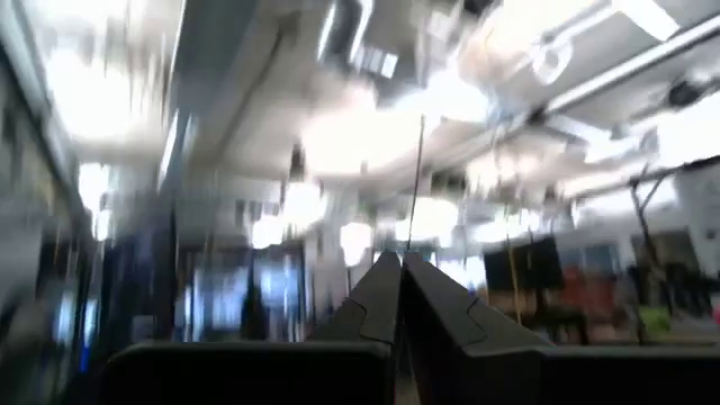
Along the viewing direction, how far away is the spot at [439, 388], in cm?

Approx. 6.9 cm.

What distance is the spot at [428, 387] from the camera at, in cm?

Approx. 7.5 cm.

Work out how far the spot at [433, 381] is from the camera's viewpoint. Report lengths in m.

Approx. 0.071 m.

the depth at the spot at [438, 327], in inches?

Approx. 2.6 in.

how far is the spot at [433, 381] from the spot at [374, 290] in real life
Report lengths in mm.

Approx. 21 mm.

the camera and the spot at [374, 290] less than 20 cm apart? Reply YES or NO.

YES.

